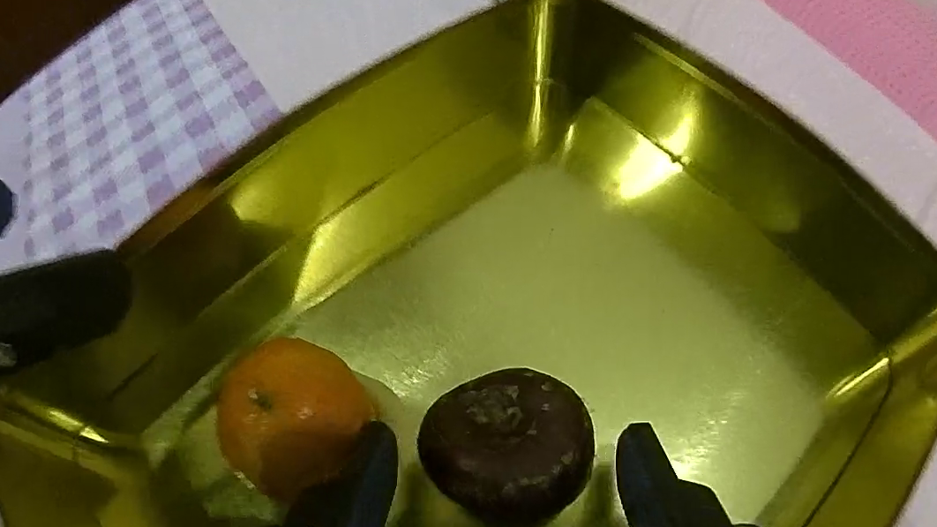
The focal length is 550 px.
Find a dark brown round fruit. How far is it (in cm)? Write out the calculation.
Location: (505, 448)
Edges: (448, 498), (576, 392)
Size in pixels = sqrt((576 - 448)^2 + (498 - 392)^2) = 166 px
Real size: about 3.8 cm
Depth = focal length * real size / size in pixels = 550 * 3.8 / 166 = 12.6 cm
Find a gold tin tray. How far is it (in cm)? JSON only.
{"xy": [685, 112], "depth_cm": 16.5}
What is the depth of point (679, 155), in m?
0.18
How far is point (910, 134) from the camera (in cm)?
20.0
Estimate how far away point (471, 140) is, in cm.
18.9
